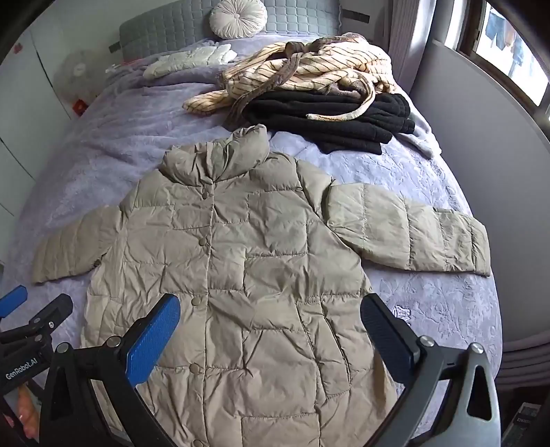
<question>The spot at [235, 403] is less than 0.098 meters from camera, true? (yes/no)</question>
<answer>No</answer>
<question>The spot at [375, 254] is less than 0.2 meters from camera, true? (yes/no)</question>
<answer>No</answer>
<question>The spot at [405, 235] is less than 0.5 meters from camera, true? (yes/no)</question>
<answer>Yes</answer>
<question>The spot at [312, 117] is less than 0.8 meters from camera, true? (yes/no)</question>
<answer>Yes</answer>
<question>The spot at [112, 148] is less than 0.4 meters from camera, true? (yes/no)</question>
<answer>No</answer>
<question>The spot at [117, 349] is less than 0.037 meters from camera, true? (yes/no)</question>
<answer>No</answer>
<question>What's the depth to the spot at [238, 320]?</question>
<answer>0.28 meters</answer>
